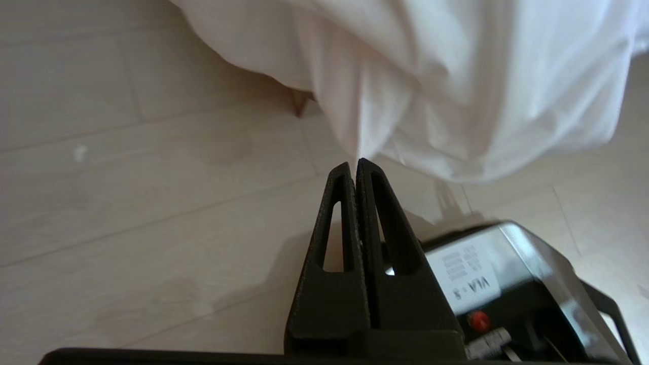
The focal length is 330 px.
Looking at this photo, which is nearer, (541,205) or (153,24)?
(153,24)

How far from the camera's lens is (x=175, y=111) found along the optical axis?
64.2 cm

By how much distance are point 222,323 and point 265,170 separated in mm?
308

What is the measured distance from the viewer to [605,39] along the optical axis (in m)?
0.169

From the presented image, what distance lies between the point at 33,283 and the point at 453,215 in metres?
0.820

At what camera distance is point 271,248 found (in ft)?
2.140

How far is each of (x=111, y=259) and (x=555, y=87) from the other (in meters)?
0.669

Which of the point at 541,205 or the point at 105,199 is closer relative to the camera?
the point at 105,199

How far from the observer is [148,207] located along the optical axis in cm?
60.8

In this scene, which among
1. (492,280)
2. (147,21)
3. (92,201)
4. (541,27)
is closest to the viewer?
(541,27)

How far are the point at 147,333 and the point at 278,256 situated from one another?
0.873 feet

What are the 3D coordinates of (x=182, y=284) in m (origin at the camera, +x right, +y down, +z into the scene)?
(-0.263, 0.181, 0.606)

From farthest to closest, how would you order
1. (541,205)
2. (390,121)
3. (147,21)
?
(541,205) → (147,21) → (390,121)

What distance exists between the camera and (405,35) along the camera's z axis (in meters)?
0.153

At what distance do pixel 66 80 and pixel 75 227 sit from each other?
10.64 inches

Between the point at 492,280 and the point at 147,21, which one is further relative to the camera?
the point at 147,21

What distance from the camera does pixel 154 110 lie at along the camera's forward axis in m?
0.632

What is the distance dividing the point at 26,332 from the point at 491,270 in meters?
0.734

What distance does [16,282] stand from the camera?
0.538m

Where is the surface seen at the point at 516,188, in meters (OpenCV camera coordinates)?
(0.487, 0.005, 0.831)

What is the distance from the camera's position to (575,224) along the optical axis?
2.854 feet

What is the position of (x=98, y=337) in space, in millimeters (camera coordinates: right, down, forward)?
(-388, 259, 561)

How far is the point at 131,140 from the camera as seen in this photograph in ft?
2.016
